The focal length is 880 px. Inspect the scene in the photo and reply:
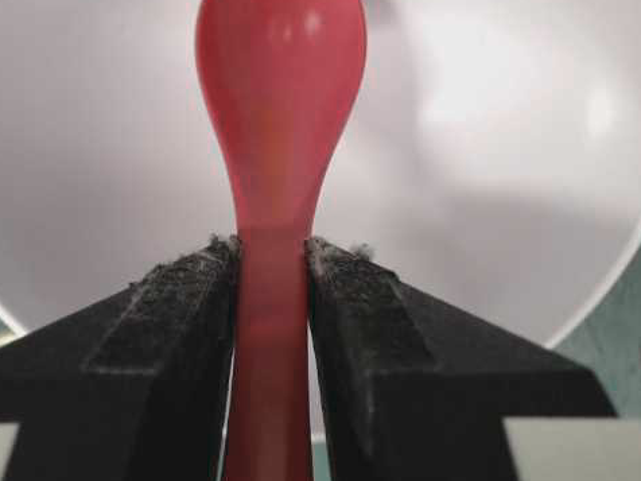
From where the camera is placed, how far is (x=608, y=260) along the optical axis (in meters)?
0.174

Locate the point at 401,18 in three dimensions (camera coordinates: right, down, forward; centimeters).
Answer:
(2.0, -5.4, 21.5)

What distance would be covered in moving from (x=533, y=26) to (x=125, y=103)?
101 mm

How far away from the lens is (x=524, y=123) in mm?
203

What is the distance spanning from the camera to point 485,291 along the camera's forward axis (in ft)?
0.661

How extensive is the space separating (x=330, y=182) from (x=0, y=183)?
0.271 ft

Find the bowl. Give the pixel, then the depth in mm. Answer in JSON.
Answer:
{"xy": [509, 97], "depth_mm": 206}

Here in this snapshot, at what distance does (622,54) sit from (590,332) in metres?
0.103

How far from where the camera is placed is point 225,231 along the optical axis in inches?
9.08

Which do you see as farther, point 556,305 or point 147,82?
point 147,82

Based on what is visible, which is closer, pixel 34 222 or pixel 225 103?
pixel 225 103

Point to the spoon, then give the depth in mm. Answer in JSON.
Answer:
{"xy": [282, 45], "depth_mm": 183}

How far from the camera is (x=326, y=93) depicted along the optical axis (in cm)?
18.3

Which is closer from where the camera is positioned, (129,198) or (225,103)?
(225,103)

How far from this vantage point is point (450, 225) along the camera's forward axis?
0.215 m

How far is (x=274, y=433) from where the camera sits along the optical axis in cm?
15.2

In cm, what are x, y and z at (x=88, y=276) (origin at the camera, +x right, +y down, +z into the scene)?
(-5.7, 0.9, 21.4)

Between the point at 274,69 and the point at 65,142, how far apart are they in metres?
0.065

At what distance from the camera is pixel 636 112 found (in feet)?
0.568
